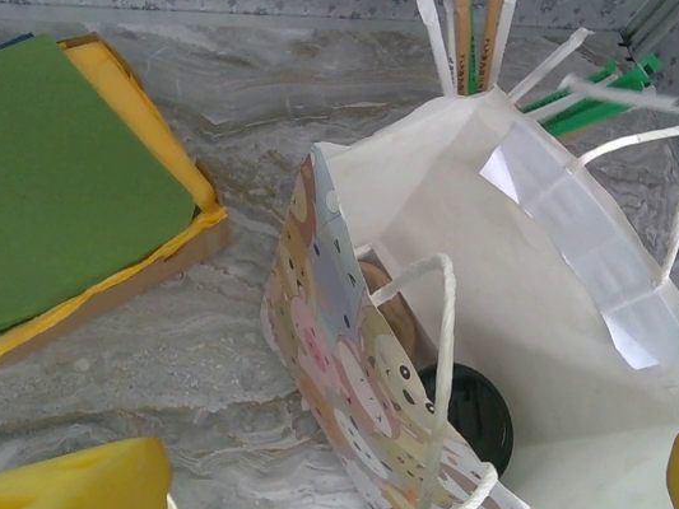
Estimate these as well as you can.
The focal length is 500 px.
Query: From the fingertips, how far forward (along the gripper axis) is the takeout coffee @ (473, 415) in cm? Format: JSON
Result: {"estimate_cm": 19.5}
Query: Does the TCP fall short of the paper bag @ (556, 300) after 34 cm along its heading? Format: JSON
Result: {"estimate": false}
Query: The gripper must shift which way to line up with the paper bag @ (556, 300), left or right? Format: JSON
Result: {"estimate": "right"}
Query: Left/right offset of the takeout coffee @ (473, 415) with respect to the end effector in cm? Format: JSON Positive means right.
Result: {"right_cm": 4.0}
